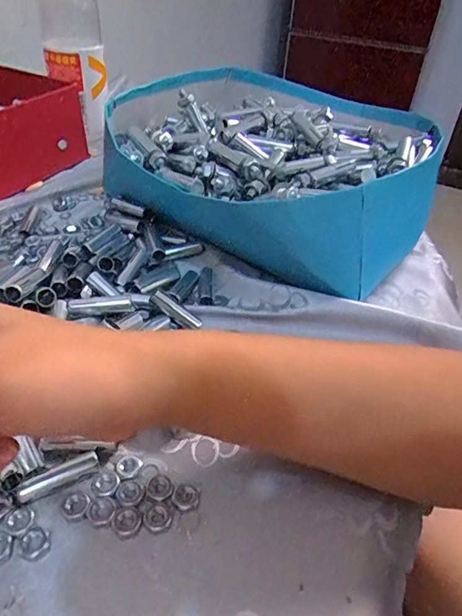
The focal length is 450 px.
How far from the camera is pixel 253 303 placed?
335 millimetres

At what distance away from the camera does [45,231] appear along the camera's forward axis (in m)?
0.39

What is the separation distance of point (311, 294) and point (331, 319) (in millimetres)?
24

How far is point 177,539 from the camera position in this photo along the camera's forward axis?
214 mm

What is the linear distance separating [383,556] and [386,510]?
0.071 feet

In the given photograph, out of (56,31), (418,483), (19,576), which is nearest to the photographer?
(19,576)

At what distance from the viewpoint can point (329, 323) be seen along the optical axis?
0.32 metres

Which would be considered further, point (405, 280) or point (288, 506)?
point (405, 280)

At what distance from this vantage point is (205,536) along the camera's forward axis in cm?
21.6

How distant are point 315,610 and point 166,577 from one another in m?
0.07

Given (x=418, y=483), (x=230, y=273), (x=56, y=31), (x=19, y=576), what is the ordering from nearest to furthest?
1. (x=19, y=576)
2. (x=418, y=483)
3. (x=230, y=273)
4. (x=56, y=31)

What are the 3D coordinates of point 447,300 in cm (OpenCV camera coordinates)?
(18.1, -0.6, 37.5)

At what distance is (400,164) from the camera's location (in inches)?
13.73

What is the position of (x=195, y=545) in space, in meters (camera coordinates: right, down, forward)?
(-0.017, 0.112, 0.213)

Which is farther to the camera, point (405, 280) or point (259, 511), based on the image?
point (405, 280)

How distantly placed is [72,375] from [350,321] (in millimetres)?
221

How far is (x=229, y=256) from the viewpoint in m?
0.38

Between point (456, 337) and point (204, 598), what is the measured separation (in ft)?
0.77

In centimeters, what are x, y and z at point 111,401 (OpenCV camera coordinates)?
(-4.2, 3.3, 15.8)

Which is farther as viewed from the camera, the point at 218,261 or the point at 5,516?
the point at 218,261

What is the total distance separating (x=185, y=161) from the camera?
345 millimetres

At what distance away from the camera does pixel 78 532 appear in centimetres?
21.2
